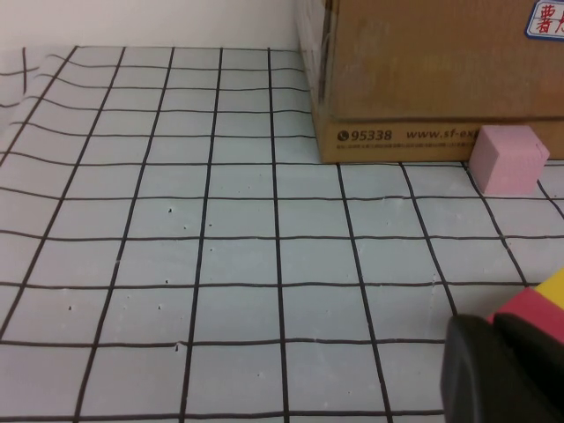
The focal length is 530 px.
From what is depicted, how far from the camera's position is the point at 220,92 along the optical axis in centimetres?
51.3

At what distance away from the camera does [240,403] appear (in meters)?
0.267

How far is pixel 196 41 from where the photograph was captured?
58.1cm

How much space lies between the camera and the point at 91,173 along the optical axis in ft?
1.339

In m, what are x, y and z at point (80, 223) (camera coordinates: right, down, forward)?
(-0.135, 0.003, 0.364)

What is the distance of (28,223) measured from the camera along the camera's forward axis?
36.2 centimetres

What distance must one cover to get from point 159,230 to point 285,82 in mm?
240

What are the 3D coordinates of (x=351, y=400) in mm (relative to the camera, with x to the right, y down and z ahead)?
(36, 92, 269)

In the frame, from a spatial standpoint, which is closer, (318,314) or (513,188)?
(318,314)

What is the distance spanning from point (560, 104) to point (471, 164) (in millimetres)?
74

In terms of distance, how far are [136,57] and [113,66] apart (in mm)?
29

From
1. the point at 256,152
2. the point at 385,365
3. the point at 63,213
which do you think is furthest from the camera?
the point at 256,152

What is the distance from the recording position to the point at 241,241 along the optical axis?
0.355 meters

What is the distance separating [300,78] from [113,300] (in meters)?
0.316

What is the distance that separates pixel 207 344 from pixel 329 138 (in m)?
0.189

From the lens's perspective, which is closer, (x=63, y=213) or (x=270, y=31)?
(x=63, y=213)

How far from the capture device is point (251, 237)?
0.358m

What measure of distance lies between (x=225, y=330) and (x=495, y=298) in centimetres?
16.3

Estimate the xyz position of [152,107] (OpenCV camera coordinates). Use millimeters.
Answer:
(-115, -101, 486)

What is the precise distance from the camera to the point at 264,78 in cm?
53.6

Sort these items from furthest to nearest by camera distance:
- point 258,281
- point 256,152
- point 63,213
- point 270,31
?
point 270,31 > point 256,152 > point 63,213 > point 258,281

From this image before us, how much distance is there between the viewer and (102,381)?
0.275 metres

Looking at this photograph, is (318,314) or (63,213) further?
(63,213)
